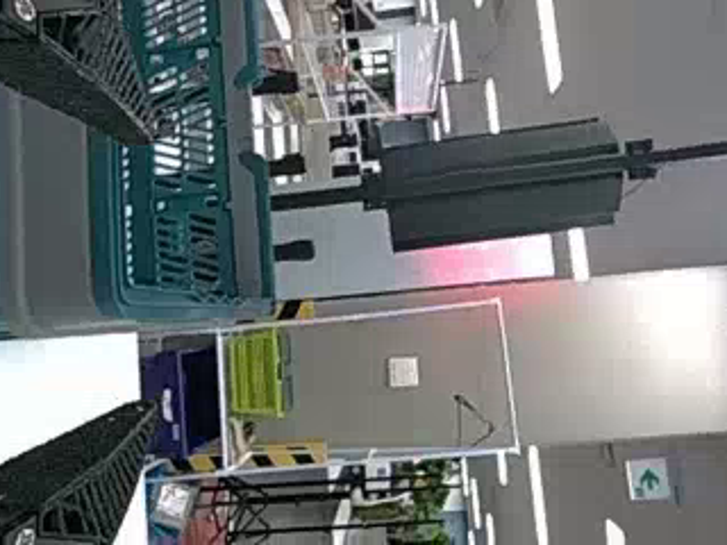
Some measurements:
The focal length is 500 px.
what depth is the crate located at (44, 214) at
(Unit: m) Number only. 0.238
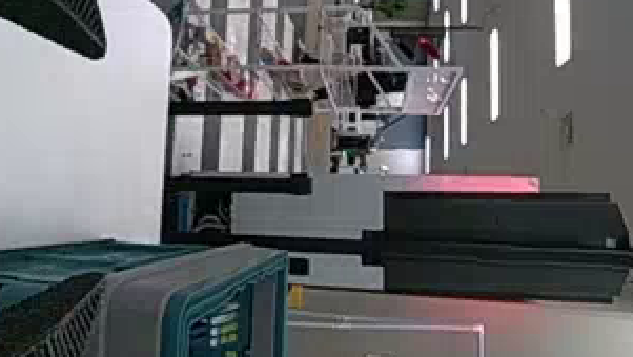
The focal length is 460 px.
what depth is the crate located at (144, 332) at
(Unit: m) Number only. 0.241
